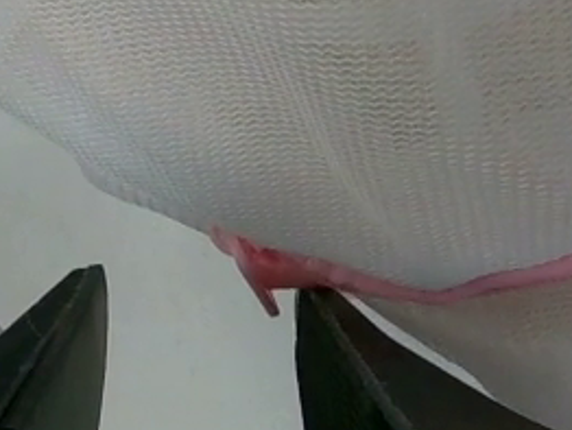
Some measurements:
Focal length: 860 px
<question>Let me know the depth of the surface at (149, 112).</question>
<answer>11.0 cm</answer>
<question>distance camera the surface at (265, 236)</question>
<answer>11.9 cm</answer>
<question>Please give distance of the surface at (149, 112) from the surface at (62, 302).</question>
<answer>3.2 cm</answer>
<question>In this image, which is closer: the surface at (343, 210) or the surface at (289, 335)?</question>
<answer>the surface at (343, 210)</answer>
